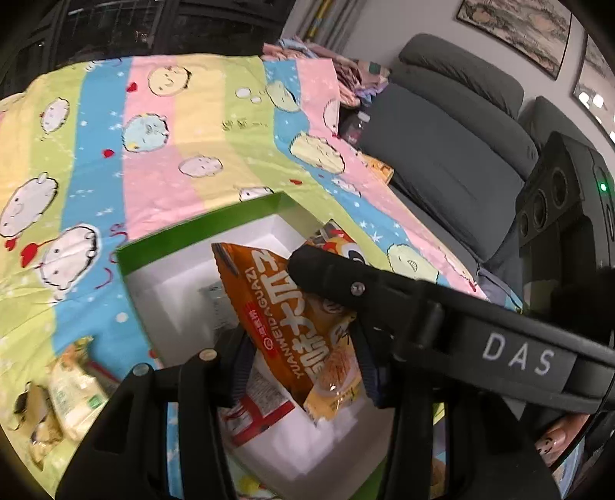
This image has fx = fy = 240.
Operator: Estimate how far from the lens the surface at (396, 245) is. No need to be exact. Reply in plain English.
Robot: Maybe 42 cm.
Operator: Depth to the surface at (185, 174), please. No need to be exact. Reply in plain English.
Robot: It's 34 cm away.
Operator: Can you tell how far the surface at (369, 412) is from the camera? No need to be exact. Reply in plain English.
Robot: It's roughly 19 cm from the lens.
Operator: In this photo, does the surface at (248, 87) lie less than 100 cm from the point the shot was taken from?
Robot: yep
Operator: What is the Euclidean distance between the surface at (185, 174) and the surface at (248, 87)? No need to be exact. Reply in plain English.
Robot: About 29 cm.
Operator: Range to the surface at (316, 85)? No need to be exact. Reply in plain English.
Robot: It's roughly 56 cm from the lens.
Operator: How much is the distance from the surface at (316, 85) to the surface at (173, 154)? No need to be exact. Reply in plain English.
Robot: The distance is about 45 cm.
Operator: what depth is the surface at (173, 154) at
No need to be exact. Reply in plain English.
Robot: Roughly 38 cm from the viewpoint.
